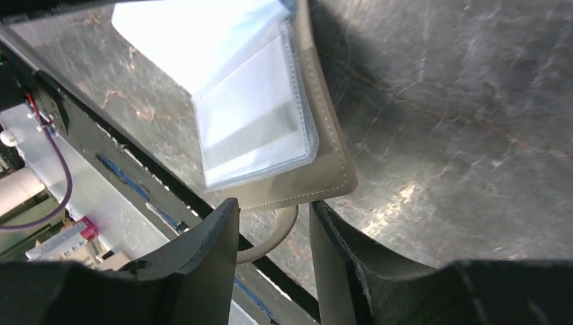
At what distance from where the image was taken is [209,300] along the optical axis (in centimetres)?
8.0

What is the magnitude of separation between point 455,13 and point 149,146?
27.9cm

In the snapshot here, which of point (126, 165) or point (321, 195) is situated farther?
point (126, 165)

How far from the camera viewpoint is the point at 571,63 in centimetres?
9.6

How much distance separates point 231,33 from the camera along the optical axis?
0.493ft

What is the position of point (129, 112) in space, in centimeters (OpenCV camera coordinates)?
(-14.6, -4.7, 29.4)

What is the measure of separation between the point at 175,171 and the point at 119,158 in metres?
0.119

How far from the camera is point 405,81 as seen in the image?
12.7 centimetres

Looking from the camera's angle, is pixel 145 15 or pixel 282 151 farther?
pixel 145 15

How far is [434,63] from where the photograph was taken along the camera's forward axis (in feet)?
0.386

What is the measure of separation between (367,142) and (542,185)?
0.220ft

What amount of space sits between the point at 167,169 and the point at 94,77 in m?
0.109

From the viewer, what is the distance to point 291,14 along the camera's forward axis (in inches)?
5.21

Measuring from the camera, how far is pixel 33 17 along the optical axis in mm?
112

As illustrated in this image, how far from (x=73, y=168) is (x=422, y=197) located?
0.568 m

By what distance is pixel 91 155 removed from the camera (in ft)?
1.389

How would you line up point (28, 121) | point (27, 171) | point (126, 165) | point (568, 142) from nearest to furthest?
point (568, 142) → point (126, 165) → point (28, 121) → point (27, 171)

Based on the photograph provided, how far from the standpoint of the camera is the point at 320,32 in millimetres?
137

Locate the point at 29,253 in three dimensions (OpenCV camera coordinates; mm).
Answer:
(-518, 182, 623)

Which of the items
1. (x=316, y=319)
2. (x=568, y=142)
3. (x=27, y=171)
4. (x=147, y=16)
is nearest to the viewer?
(x=568, y=142)

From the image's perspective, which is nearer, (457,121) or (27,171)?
(457,121)

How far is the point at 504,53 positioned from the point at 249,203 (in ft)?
0.397

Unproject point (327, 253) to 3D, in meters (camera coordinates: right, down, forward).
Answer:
(0.012, 0.027, 0.095)
